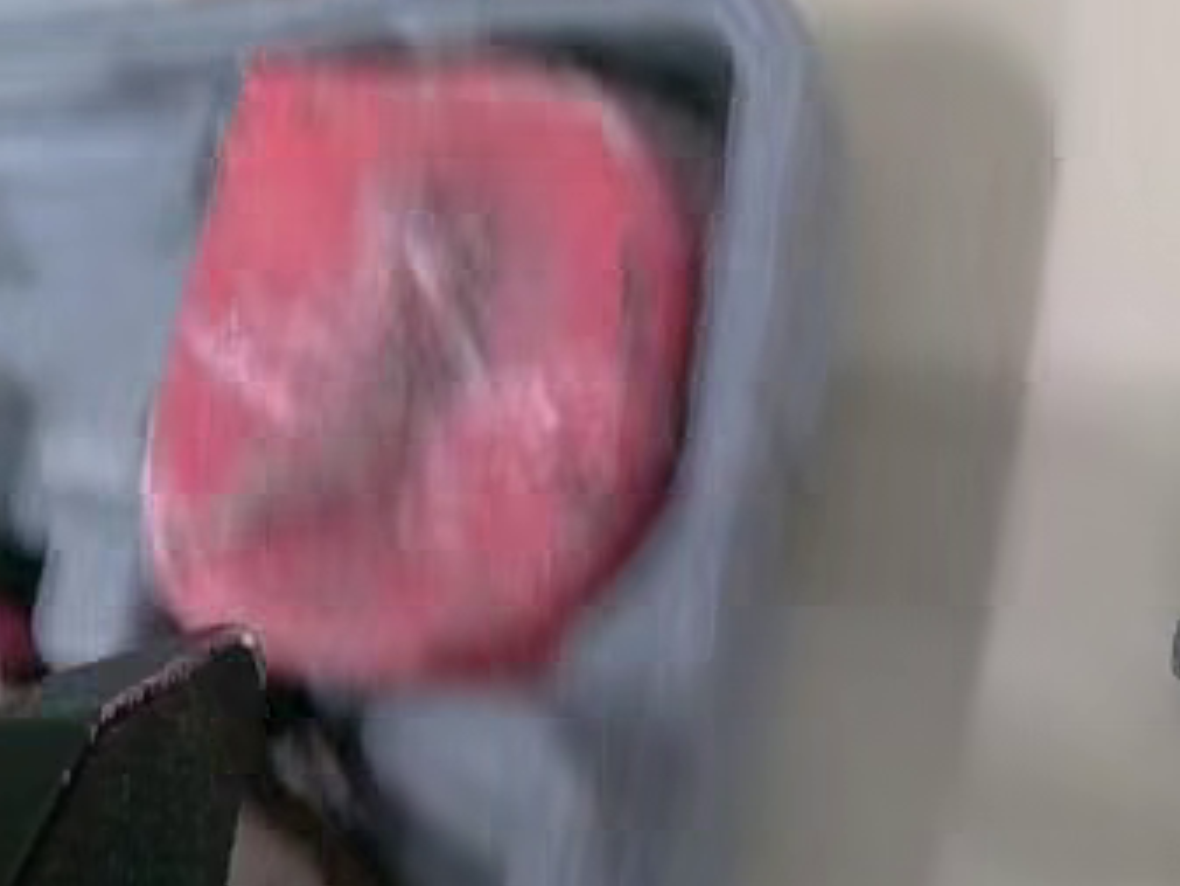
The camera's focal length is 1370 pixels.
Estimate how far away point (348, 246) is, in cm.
12.9
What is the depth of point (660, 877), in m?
0.11
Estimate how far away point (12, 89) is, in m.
0.17
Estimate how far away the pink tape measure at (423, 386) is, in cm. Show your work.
Physical span: about 5.7 cm
Edges: (369, 688), (483, 61)
Span in pixels = sqrt((483 - 369)^2 + (688 - 61)^2) = 637 px
Depth = focal length * physical span / span in pixels = 1370 * 5.7 / 637 = 12.3 cm
